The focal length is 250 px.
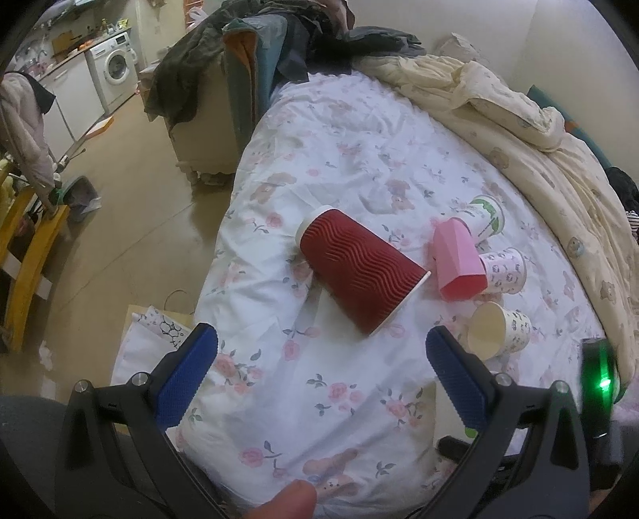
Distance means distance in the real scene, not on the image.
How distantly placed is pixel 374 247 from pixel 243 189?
213 millimetres

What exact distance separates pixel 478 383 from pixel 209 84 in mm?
806

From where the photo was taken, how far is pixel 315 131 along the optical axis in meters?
0.421

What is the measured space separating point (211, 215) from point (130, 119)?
5.064 feet

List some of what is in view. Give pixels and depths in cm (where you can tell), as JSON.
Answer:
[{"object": "red ribbed cup", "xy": [360, 268], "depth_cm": 21.5}, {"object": "cream quilt", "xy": [519, 120]}, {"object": "pink faceted cup", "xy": [459, 260], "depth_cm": 25.3}]

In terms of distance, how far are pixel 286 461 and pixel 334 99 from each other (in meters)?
0.643

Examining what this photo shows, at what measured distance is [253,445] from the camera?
0.158m

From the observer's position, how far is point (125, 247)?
0.773 meters

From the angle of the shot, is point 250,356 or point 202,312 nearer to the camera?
point 250,356

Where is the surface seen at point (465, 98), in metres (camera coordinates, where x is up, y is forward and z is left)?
(0.388, 0.431, -0.353)

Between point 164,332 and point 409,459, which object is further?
point 164,332

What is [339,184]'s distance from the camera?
325 millimetres

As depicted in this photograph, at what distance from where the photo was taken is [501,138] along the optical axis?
0.428 metres

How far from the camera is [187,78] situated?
0.481m

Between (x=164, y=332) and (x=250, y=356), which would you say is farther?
(x=164, y=332)

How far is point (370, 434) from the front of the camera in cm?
18.8

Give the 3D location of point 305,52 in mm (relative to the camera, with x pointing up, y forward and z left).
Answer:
(653, 584, 49)

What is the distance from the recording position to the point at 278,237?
267mm
